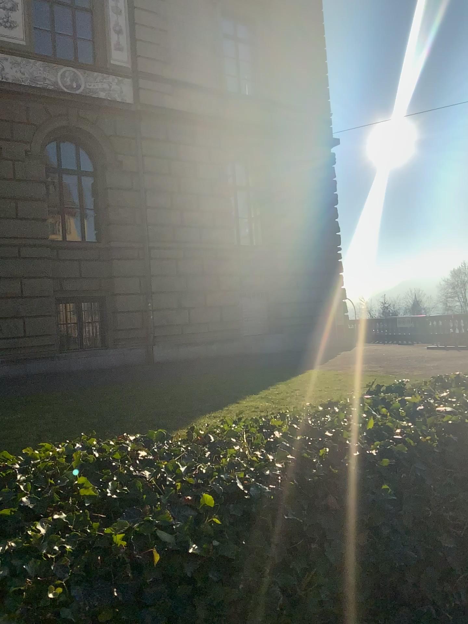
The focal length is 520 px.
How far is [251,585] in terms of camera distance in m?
1.20

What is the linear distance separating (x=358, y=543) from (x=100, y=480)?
0.74 m

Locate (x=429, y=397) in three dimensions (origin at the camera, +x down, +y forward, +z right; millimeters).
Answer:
(410, 2299, 872)

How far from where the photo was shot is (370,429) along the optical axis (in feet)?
6.15

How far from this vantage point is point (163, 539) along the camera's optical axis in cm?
123

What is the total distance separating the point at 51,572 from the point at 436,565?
1105 mm

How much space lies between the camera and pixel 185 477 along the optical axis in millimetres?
1485

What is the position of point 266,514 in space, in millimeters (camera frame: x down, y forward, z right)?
(565, 1396, 88)

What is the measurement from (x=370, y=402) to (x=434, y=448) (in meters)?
0.49

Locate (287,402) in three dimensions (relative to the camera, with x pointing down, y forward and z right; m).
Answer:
(0.46, 2.46, 0.26)

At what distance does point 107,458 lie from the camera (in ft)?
5.24

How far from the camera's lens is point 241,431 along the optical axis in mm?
1864

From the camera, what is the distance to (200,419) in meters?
2.13

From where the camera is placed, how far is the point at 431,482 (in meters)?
1.70

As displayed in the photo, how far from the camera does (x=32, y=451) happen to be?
163 centimetres

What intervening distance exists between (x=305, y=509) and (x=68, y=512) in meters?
0.65
